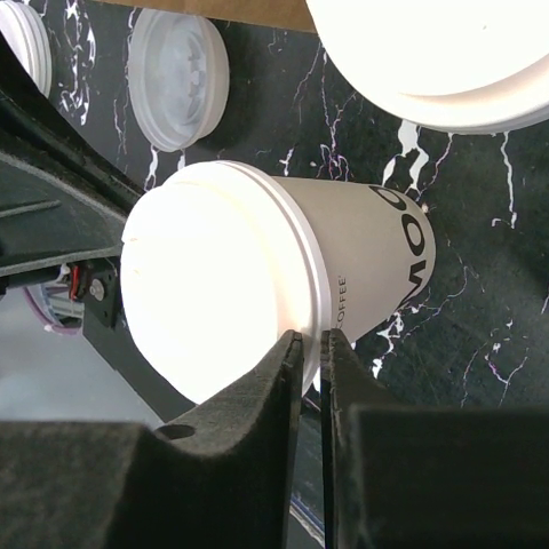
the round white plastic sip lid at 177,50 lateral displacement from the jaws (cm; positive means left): 9.0
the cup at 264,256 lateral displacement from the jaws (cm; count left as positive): 1.3
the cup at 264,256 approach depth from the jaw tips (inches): 0.8
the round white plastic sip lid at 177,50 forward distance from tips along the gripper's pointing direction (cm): 23.5
